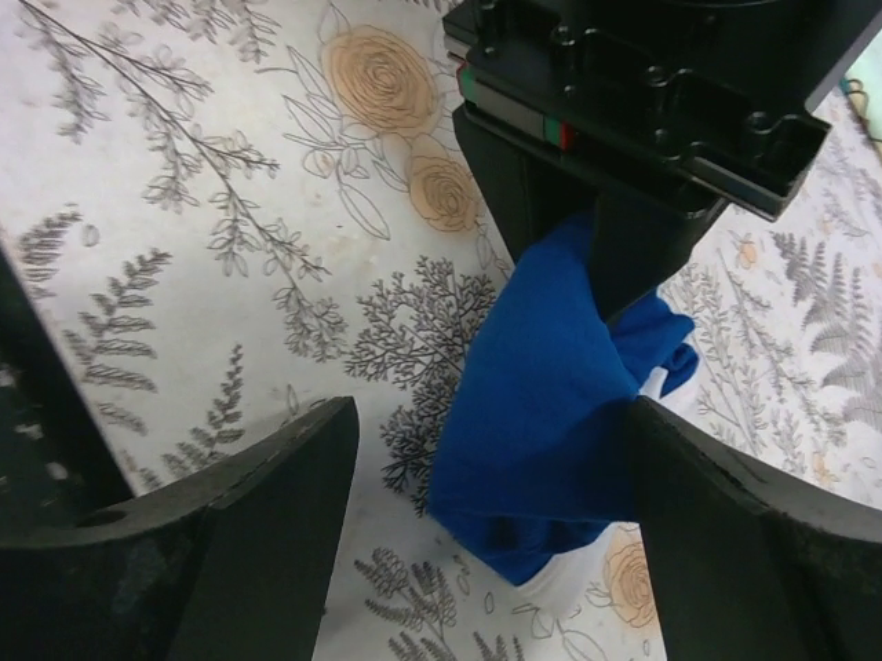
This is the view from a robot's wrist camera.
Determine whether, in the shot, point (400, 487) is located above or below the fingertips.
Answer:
below
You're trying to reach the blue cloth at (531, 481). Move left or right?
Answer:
right
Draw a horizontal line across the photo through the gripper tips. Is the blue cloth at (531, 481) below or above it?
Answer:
below
